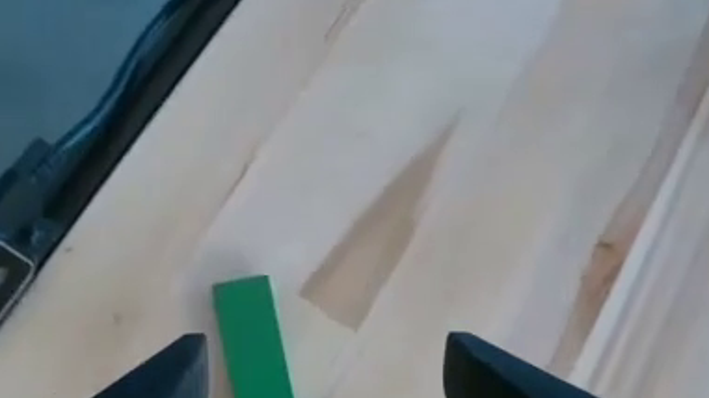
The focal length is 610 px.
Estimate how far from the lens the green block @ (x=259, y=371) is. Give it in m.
Depth: 0.243 m.

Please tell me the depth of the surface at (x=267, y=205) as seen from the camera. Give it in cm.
Estimated at 27.8 cm.

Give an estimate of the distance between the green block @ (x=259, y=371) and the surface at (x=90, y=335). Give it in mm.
~75 mm

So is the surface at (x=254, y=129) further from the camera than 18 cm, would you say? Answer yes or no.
Yes

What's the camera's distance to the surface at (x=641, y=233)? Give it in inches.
Roughly 12.4 in from the viewpoint.

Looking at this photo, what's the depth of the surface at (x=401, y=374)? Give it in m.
Roughly 0.268 m from the viewpoint.

